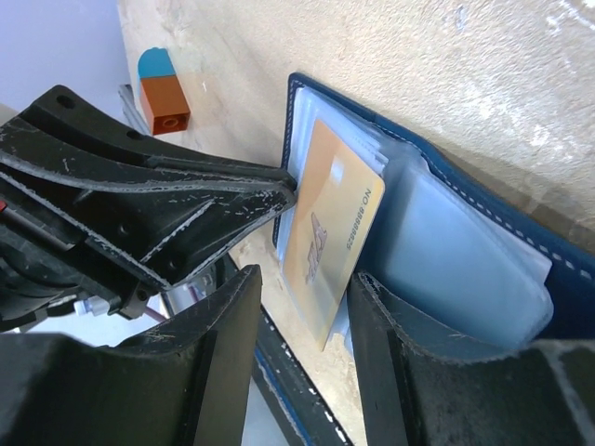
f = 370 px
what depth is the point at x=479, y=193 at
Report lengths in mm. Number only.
101
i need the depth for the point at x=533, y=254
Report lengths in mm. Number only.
88
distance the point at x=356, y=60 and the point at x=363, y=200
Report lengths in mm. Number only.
54
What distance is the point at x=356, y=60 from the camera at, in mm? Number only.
134
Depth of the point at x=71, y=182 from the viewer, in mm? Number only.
145
